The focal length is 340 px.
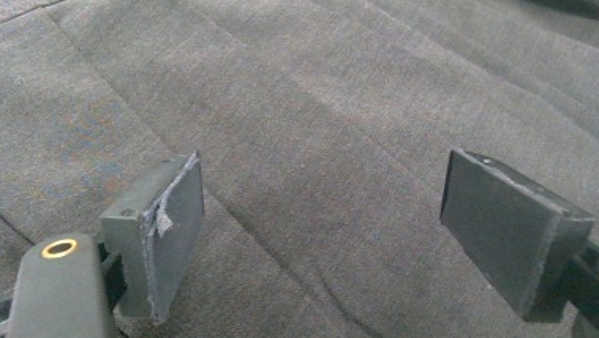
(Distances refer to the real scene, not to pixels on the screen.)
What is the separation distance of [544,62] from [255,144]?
0.19 m

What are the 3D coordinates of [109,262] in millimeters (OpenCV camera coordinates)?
(-36, 18, 64)

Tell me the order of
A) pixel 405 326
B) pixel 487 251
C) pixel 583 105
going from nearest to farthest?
pixel 487 251 → pixel 405 326 → pixel 583 105

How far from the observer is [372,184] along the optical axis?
14.3 centimetres

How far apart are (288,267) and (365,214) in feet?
0.12

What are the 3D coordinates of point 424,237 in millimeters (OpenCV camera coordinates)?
(49, 27, 137)

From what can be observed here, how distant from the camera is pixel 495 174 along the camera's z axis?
82 mm

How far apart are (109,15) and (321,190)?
140mm

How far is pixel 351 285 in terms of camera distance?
131 mm

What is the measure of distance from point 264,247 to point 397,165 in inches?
2.56

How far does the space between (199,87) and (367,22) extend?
0.11 m

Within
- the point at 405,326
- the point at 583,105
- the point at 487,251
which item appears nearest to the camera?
the point at 487,251

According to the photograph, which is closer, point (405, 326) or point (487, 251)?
point (487, 251)

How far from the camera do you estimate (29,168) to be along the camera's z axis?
5.43 inches

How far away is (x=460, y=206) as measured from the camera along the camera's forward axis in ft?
0.31

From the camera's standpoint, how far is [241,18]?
0.18 metres

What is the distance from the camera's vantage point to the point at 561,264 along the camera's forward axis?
0.223ft

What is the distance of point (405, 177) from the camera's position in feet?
0.47

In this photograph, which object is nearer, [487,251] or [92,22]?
[487,251]

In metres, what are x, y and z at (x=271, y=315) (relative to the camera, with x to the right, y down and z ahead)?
(-0.010, 0.052, 0.122)

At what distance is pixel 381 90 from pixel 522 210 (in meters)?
0.10

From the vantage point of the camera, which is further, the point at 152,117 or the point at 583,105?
the point at 583,105

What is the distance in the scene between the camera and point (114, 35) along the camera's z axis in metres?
0.17
